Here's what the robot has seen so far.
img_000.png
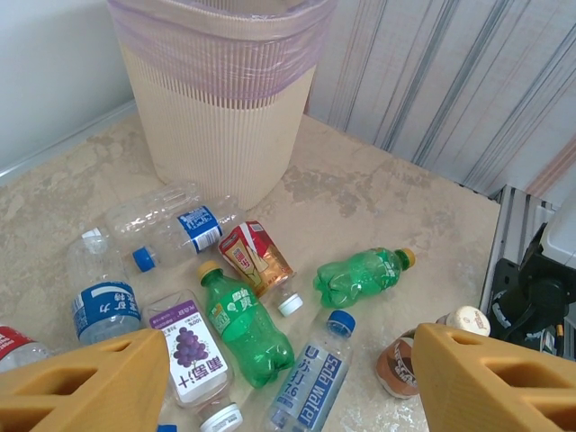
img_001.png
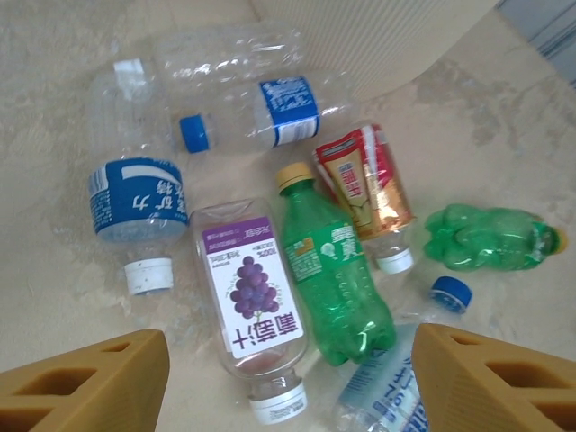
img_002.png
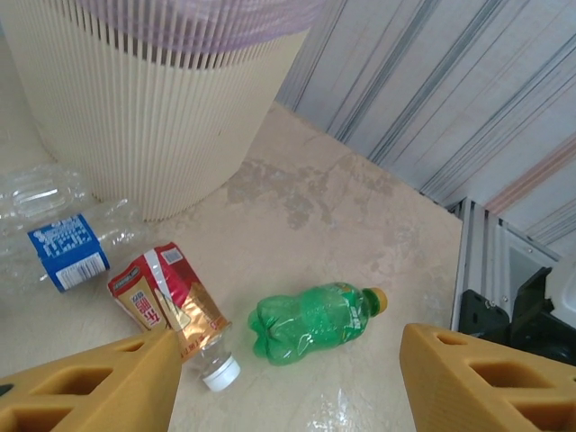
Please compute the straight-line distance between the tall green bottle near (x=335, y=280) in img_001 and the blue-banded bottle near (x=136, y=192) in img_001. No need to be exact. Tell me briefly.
roughly 6 in

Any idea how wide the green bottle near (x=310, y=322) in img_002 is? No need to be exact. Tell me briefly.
About 2 in across.

